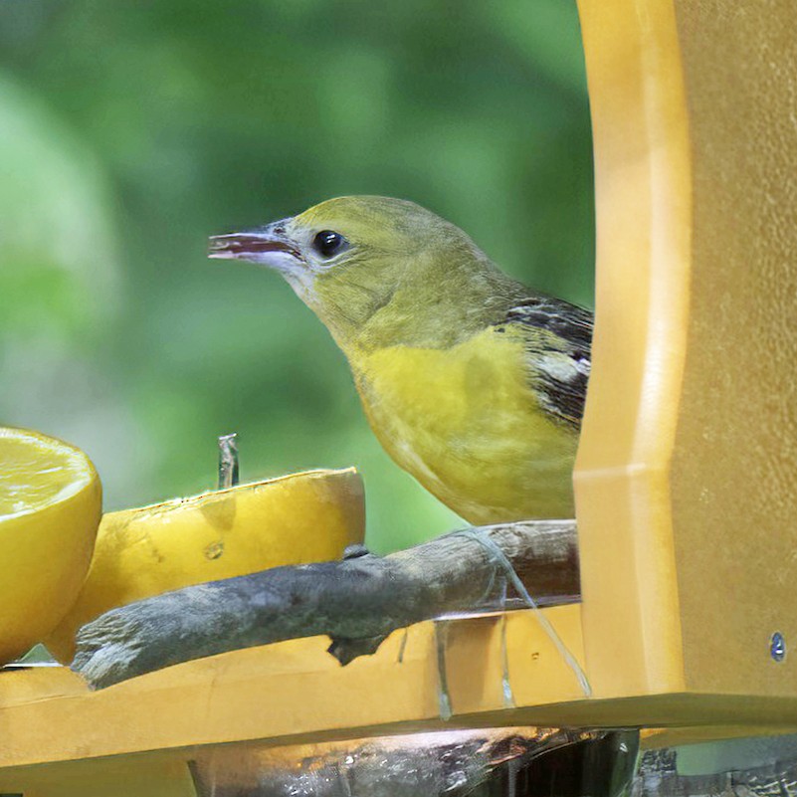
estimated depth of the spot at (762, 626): 0.44 m
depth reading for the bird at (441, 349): 0.57 m
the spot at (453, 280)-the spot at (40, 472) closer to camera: the spot at (40, 472)
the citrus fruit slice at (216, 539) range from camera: 0.52 m
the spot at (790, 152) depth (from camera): 0.47 m
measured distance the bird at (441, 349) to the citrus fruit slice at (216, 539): 0.08 m
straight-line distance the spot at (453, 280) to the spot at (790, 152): 0.14 m
